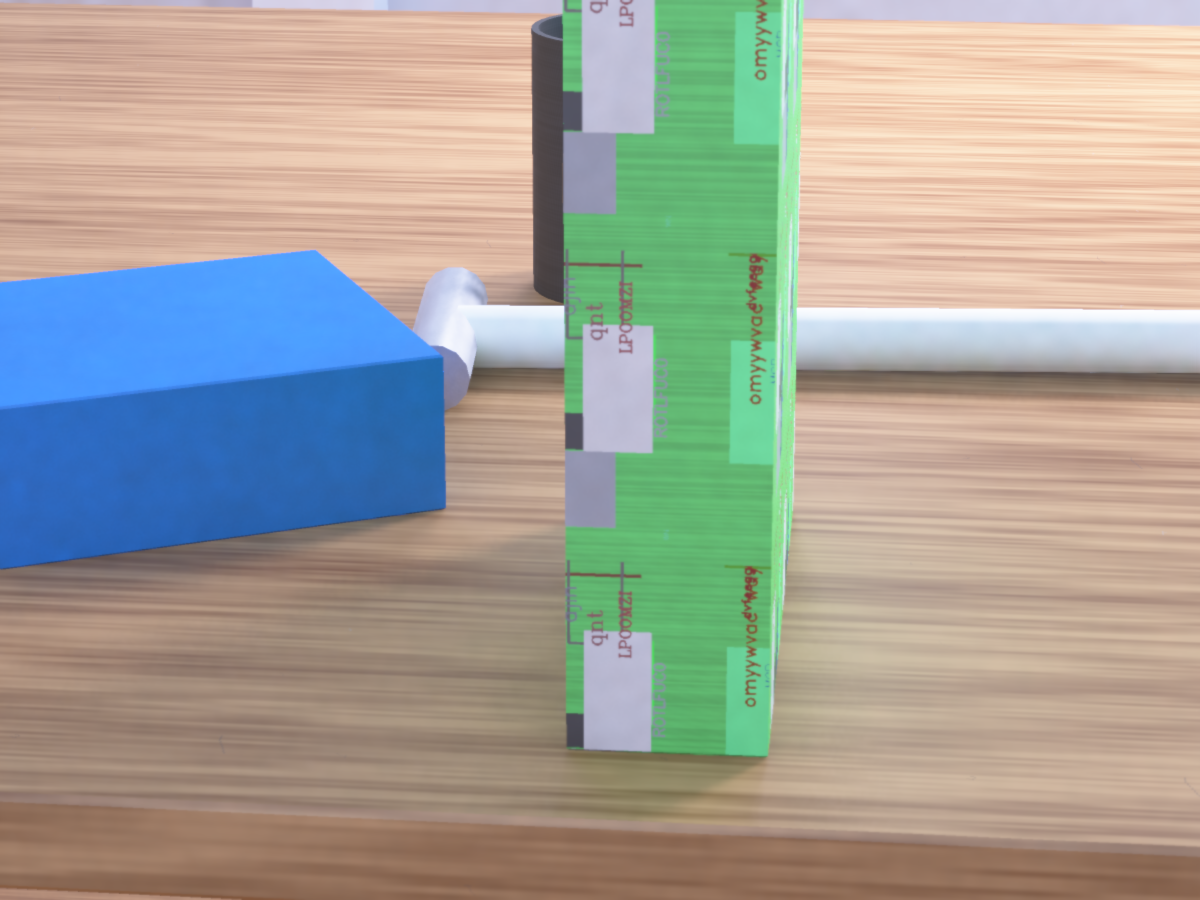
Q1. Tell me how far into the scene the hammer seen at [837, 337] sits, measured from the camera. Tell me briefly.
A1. Somewhere near 48.2 inches.

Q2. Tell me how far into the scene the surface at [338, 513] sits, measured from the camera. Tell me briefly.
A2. Somewhere near 42.3 inches.

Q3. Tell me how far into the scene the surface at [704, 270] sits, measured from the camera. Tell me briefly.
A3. Somewhere near 33.3 inches.

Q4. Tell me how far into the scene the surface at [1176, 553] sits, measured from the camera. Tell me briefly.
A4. Somewhere near 41.2 inches.

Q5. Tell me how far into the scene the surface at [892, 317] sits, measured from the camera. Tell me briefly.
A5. Somewhere near 48.3 inches.

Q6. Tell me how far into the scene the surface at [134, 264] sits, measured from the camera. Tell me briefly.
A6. Somewhere near 54.8 inches.

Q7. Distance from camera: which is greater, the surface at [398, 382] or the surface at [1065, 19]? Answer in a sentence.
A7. My answer is the surface at [1065, 19].

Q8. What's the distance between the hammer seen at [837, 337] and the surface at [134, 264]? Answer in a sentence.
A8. It's about 13.7 inches.

